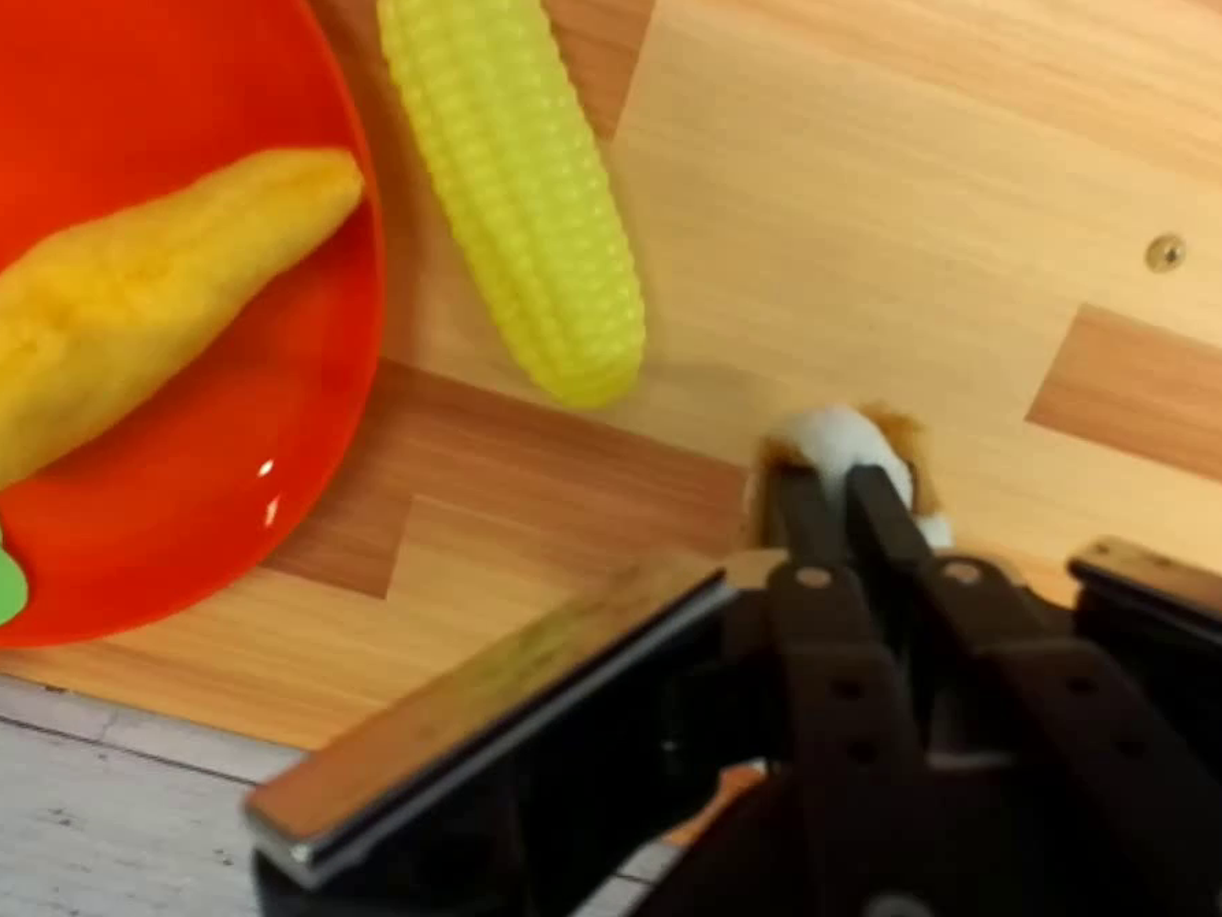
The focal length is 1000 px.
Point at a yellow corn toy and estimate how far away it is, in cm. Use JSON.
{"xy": [481, 77], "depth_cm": 17.9}
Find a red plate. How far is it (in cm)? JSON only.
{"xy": [48, 70], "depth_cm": 20.0}
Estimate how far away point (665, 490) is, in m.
0.24
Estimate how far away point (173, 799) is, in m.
0.22
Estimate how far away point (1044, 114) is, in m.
0.21
